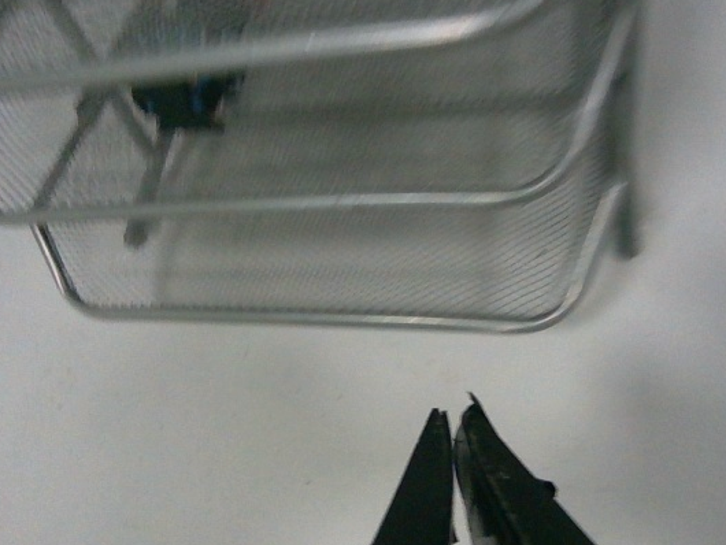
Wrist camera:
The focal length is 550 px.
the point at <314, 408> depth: 242 millimeters
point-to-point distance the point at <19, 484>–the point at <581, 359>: 272 millimeters
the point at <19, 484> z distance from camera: 269 millimeters
